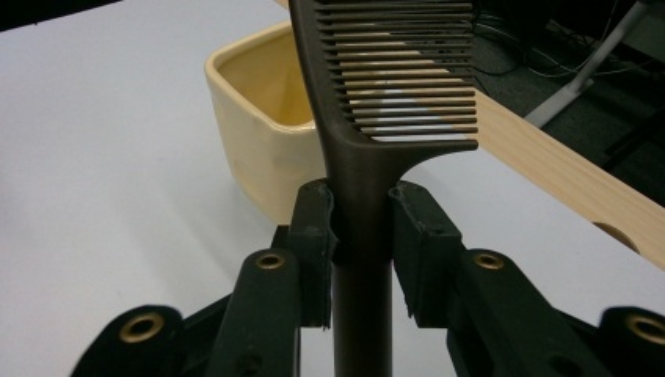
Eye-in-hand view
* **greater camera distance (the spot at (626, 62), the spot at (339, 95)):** The spot at (626, 62).
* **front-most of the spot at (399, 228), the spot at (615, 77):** The spot at (399, 228).
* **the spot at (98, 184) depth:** 26.2 cm.
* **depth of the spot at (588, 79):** 138.8 cm.
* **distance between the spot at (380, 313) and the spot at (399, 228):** 2.7 cm.
